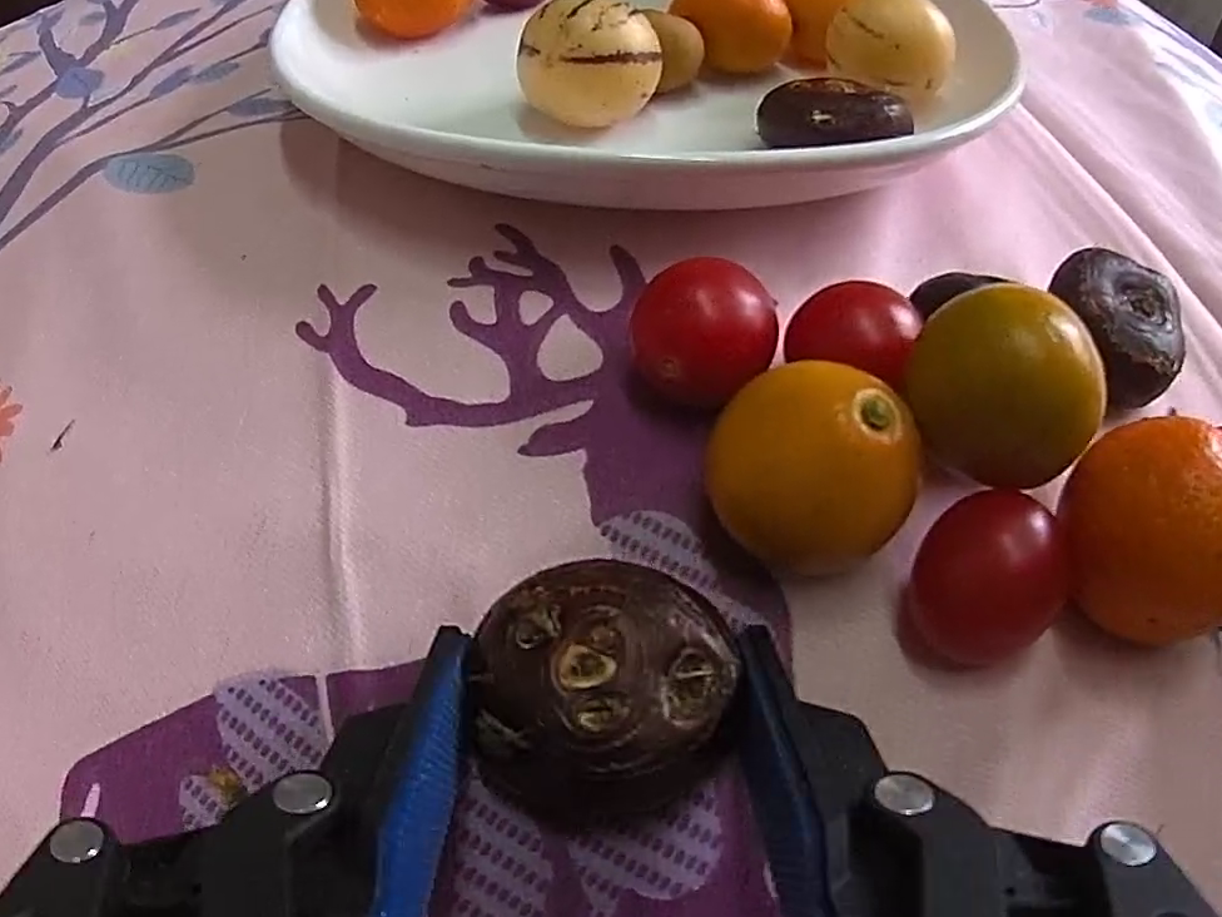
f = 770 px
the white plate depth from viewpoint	0.224 m.
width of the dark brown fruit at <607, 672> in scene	0.039 m.
